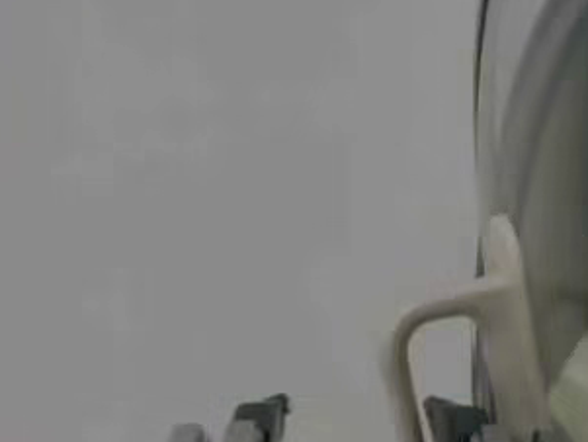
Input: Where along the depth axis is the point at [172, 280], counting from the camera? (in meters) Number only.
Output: 0.516
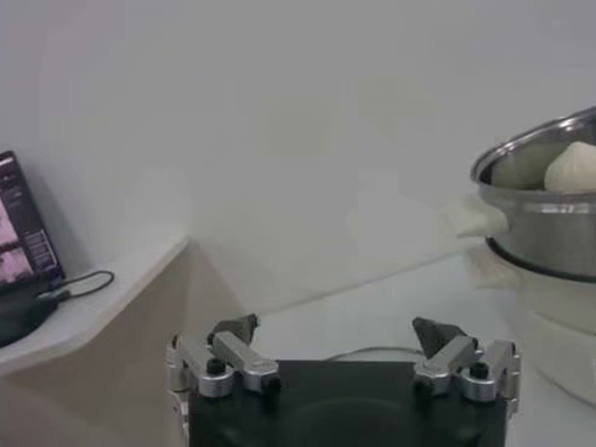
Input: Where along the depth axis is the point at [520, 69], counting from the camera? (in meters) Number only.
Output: 0.633
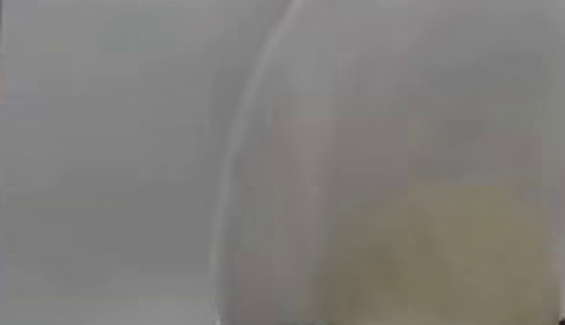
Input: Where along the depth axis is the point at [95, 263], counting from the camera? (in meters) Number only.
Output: 0.241
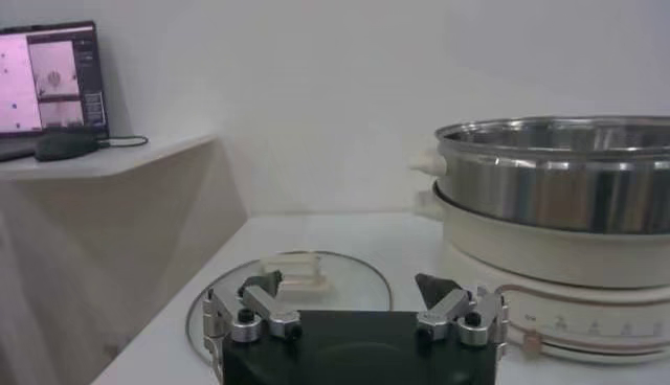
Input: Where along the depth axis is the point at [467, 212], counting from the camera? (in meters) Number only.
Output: 0.370
